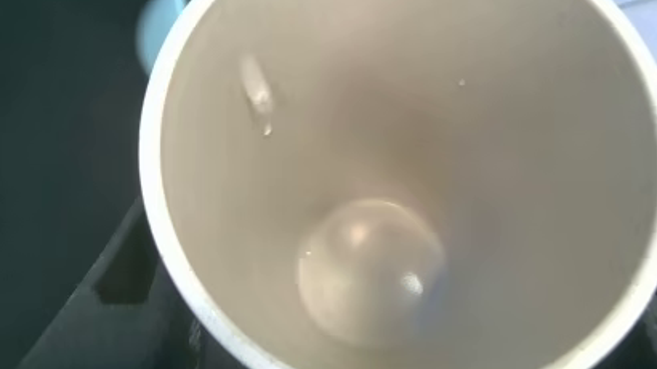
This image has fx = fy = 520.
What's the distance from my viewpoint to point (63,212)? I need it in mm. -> 258
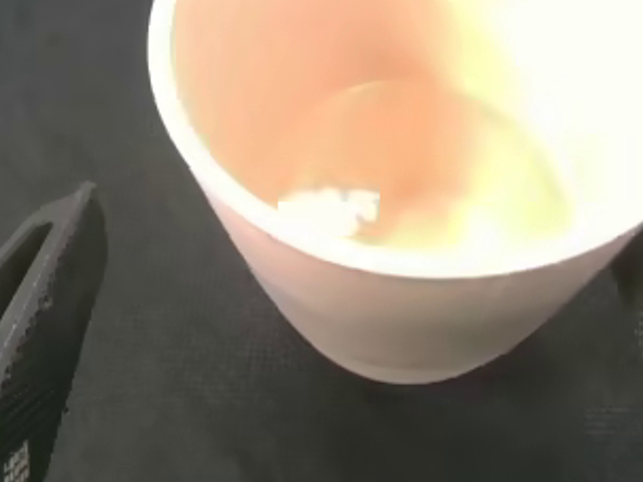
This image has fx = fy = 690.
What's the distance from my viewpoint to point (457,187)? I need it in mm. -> 134
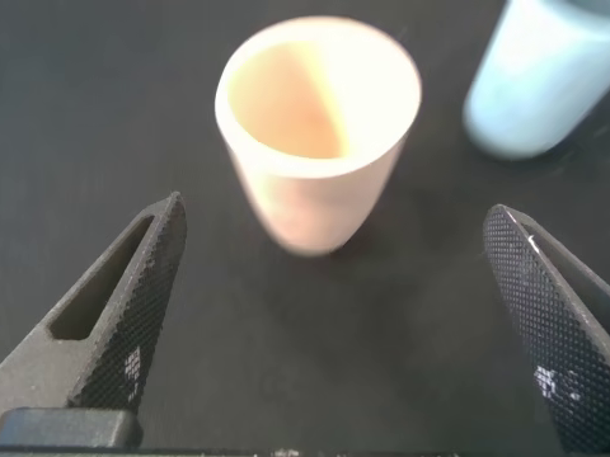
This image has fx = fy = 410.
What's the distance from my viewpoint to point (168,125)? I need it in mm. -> 275
